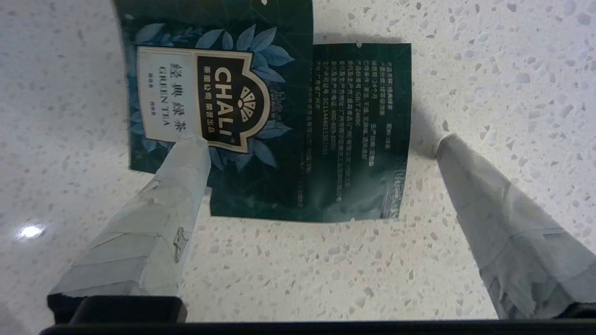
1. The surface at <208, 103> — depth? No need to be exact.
approx. 12 cm
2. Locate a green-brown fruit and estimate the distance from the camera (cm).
I don't see any green-brown fruit in this image.
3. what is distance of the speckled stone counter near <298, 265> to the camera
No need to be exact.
approx. 14 cm
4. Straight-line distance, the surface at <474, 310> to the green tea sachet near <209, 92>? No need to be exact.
approx. 15 cm
